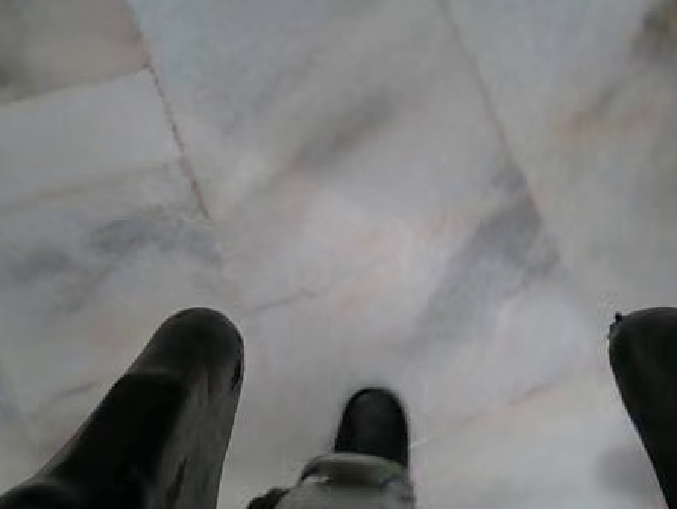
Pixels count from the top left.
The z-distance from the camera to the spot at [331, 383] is 24.6 inches.
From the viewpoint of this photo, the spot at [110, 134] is 27.0 inches away.
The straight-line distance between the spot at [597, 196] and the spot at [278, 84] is 14.0 inches.
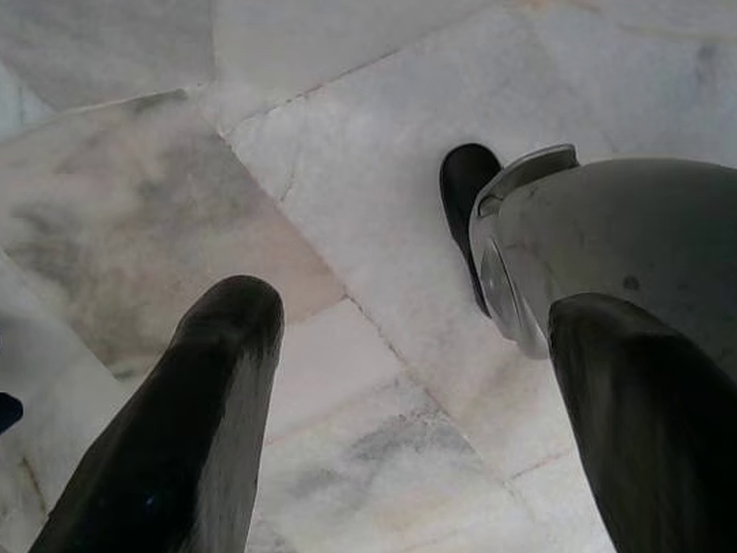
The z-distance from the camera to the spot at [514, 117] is 22.8 inches.
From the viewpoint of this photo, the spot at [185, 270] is 25.6 inches away.
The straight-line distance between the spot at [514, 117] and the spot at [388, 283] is 8.8 inches.
